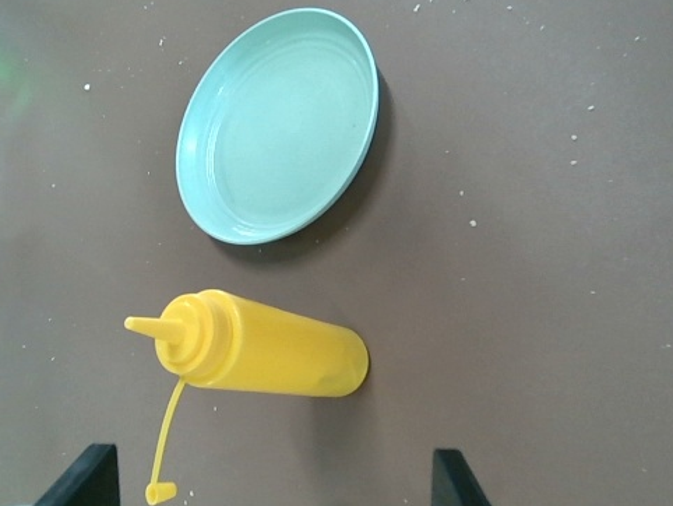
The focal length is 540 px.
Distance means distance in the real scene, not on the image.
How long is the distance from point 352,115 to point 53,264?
1.267ft

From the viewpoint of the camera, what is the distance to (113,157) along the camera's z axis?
1.878 feet

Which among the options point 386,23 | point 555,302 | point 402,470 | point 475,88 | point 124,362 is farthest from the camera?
point 124,362

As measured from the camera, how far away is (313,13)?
431 mm

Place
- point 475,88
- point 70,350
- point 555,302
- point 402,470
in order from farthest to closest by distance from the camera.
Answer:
point 70,350, point 475,88, point 402,470, point 555,302

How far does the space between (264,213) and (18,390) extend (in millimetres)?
362

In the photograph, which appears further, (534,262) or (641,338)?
(534,262)

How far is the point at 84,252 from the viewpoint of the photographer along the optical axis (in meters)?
0.56

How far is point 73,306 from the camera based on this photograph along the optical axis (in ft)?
1.80

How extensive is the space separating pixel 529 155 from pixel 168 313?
235mm

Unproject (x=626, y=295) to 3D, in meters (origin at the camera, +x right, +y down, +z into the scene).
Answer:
(0.156, 0.023, 0.294)

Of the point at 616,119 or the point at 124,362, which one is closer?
the point at 616,119

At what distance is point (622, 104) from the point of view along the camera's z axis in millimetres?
320

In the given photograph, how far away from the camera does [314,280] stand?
0.40 metres

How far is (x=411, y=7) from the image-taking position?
1.361 feet

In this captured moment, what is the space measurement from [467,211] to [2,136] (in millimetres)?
669

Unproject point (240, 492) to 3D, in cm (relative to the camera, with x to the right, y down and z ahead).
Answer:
(-7.0, 17.6, 39.0)

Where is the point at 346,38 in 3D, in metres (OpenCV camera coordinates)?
(0.008, -0.165, 0.420)

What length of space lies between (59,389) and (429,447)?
1.287 feet

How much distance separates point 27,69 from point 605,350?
778 mm

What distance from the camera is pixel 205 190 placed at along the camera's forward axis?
469mm

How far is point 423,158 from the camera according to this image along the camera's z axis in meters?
0.38
